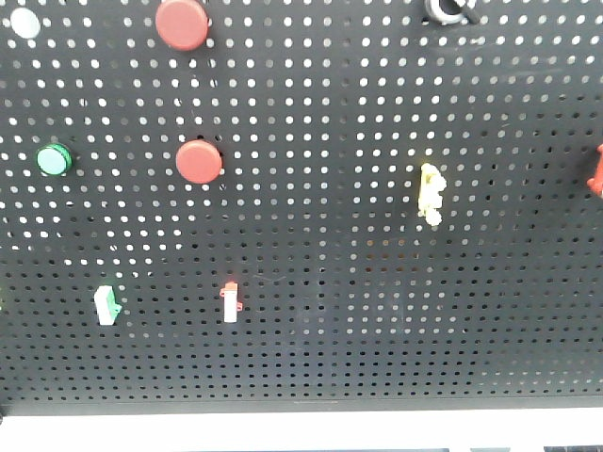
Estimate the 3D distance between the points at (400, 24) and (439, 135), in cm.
10.1
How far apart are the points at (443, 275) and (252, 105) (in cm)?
25.7
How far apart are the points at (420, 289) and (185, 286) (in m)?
0.245
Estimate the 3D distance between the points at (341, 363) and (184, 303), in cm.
19.0
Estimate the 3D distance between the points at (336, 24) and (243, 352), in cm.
35.1
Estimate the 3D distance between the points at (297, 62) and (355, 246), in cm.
18.5
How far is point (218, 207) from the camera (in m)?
0.440
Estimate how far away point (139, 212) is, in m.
0.440
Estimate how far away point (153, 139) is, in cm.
41.0
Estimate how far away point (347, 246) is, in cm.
46.5
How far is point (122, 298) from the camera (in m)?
0.485
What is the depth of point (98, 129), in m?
0.407
